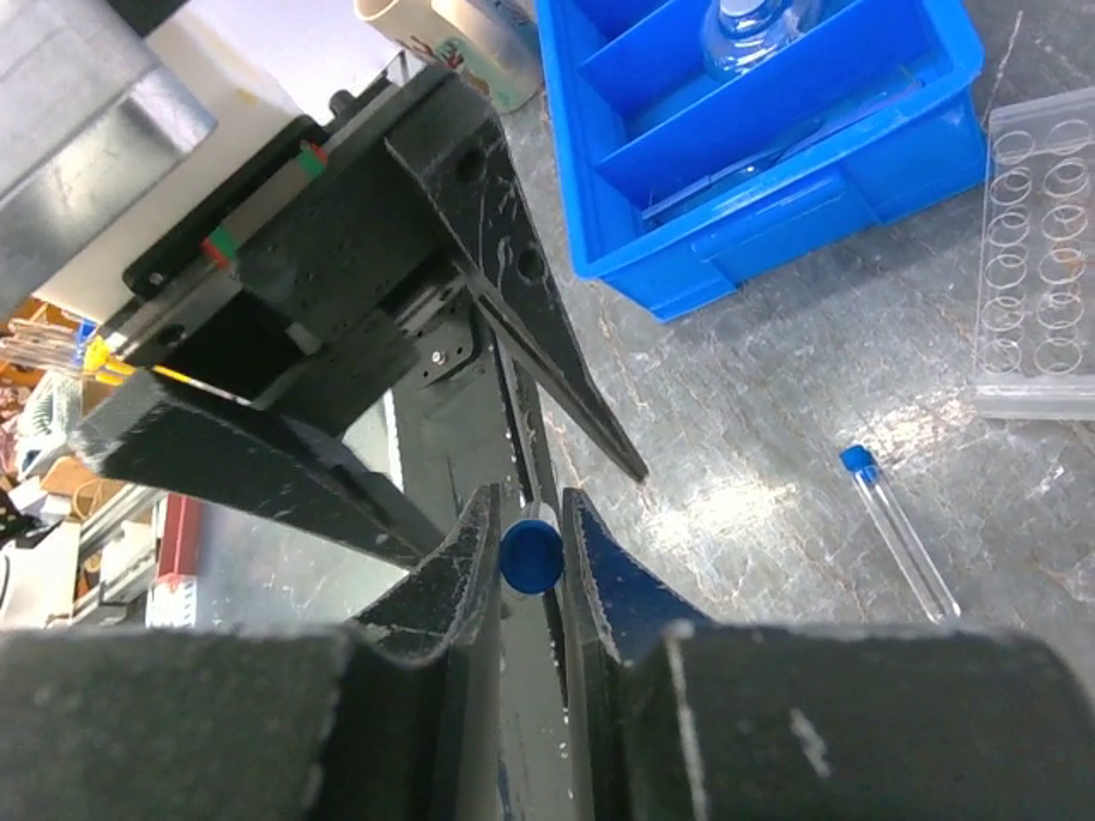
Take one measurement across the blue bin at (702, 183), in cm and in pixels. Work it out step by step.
Real size ≈ 21.4 cm
Edges: (558, 159), (984, 159)
Apparent size = 984 - 558 = 426 px
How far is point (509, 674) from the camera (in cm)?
43.1
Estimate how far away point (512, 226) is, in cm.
15.4
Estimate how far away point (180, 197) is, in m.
0.130
